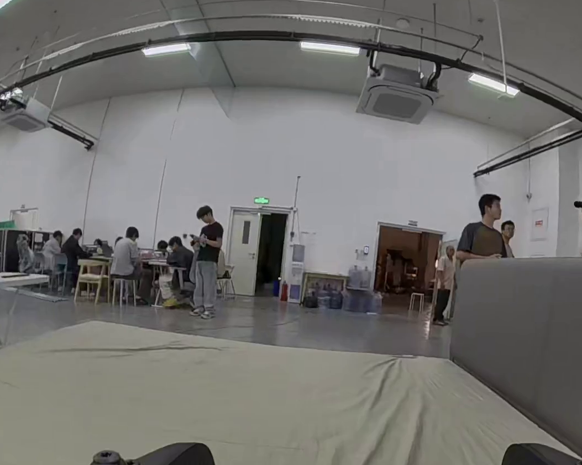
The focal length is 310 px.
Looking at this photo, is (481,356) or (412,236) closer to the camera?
(481,356)

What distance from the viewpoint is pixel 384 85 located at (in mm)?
3793

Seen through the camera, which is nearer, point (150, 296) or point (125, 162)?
point (150, 296)

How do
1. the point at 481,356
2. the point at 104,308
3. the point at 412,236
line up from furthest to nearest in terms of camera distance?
1. the point at 412,236
2. the point at 104,308
3. the point at 481,356

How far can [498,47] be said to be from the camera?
422.2cm

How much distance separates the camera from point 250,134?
772.6 centimetres

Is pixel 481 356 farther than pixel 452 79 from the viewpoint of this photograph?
No

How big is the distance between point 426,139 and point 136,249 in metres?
6.875

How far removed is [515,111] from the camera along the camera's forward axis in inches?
241.45

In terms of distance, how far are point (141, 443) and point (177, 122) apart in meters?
8.596

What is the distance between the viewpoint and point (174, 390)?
80.7 centimetres

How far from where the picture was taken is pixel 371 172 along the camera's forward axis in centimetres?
737.7

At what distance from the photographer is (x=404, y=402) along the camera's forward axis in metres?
0.792

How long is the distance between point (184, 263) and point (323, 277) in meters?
3.043

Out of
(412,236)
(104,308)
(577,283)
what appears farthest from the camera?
(412,236)

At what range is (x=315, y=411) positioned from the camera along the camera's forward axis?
2.428ft

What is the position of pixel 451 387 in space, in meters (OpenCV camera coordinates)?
(0.559, 0.540, 0.906)

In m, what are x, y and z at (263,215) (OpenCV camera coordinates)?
(-0.655, -0.427, 7.619)

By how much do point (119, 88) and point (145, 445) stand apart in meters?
9.800

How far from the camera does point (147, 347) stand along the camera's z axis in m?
1.188

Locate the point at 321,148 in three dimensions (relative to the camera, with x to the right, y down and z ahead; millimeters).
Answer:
(687, -2062, 7542)

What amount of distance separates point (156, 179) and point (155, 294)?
150.81 inches

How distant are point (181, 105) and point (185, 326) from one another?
643.7 cm
